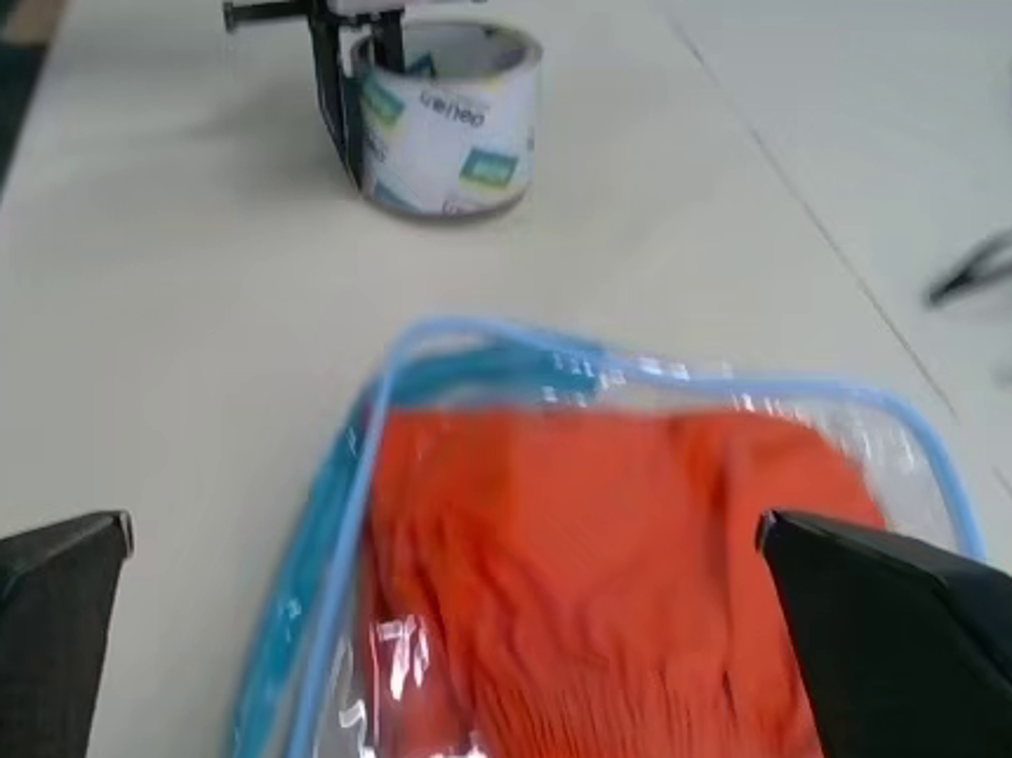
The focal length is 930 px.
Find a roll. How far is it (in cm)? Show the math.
Position in the image: (448, 123)
Edge pixels: (361, 118), (533, 118)
Apparent size = 533 - 361 = 172 px
Real size: about 7.6 cm
Distance = focal length * real size / apparent size = 930 * 7.6 / 172 = 41.1 cm
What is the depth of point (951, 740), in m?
0.070
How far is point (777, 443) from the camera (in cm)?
29.7
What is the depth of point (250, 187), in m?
0.445
